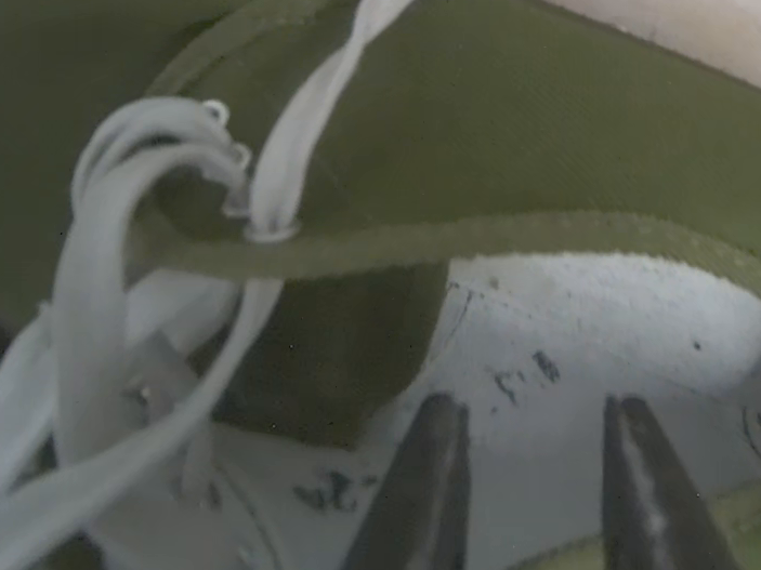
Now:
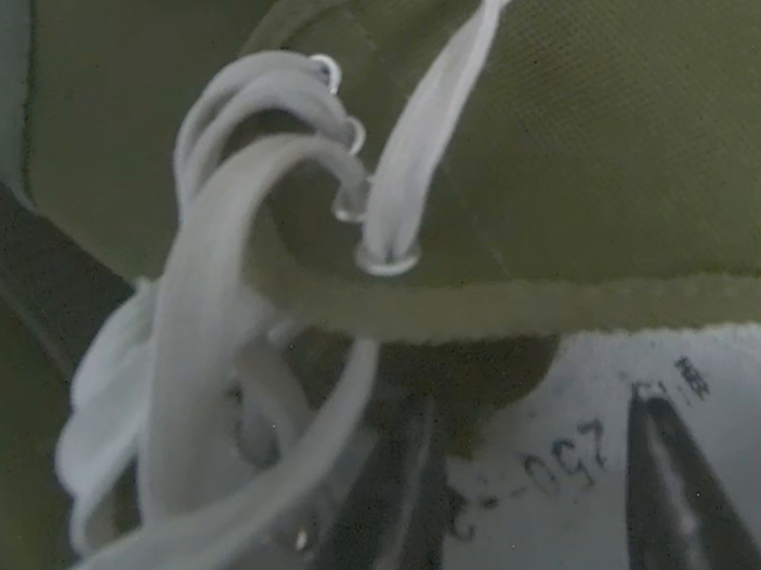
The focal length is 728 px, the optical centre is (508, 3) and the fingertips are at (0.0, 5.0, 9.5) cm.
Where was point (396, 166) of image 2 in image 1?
[275, 158]
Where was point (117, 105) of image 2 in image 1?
[29, 152]
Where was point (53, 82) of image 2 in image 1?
out of view
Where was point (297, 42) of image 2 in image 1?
[192, 88]
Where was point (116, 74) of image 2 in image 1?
[30, 123]
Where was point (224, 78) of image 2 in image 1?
[117, 117]
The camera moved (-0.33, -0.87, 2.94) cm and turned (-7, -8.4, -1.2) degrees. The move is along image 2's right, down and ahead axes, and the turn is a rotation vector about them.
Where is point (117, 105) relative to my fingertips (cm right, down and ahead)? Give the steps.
Match in image 1: (29, 152)
Lens distortion: small
With the camera's turn undone = (29, 152) rotated by (7, 8.4, 1.2) degrees = (174, 45)
Parallax in y = 45 − 105 = -60 px
Pixels from centre = 45 − 3 = 42 px
Depth = (focal length × move down − pixels from centre × move ahead) ÷ parallax = (728 × (-0.87) − 42 × 2.94) ÷ (-60) = (-633.36 − 123.48) ÷ (-60) = -756.84 ÷ (-60) = 12.6 cm
Right of the camera = (x − centre x) × depth ÷ focal length = (117 − 508) × 12.6 ÷ 728 = -6.8 cm
Down from the camera = (y − centre y) × depth ÷ focal length = (105 − 3) × 12.6 ÷ 728 = 1.8 cm
From the fingertips = (right, down, depth) − fingertips = (-6.8, 1.8, 12.6) − (0.0, 5.0, 9.5) = (-6.8, -3.2, 3.1) cm
Would closing now pinch that exact spot? no
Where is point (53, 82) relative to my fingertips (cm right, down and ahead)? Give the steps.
Match in image 1: out of view, so can't triangulate
Depth ≈ 13.3 cm
Right of the camera = (x − centre x) × depth ÷ focal length = (53 − 508) × 13.3 ÷ 728 = -8.3 cm
Down from the camera = (y − centre y) × depth ÷ focal length = (82 − 3) × 13.3 ÷ 728 = 1.4 cm
From the fingertips = (right, down, depth) − fingertips = (-8.3, 1.4, 13.3) − (0.0, 5.0, 9.5) = (-8.3, -3.6, 3.8) cm
Would closing now pinch that exact spot? no
